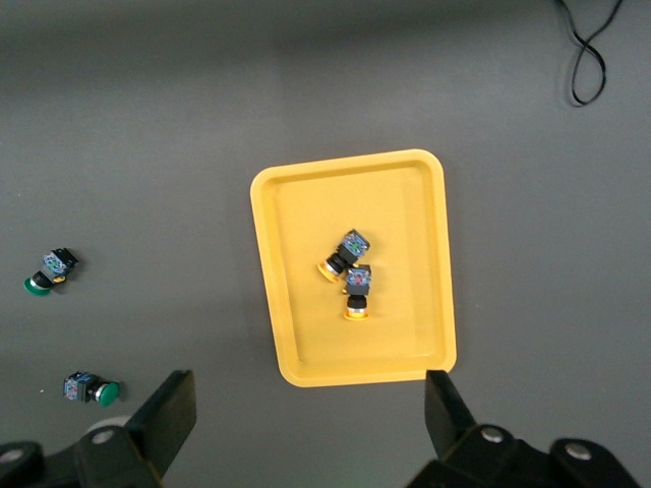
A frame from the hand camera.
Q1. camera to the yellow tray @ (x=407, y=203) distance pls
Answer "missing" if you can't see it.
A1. 56.2 cm

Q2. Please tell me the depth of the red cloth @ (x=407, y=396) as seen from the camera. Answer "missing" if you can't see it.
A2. missing

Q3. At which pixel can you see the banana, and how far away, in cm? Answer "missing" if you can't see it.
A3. missing

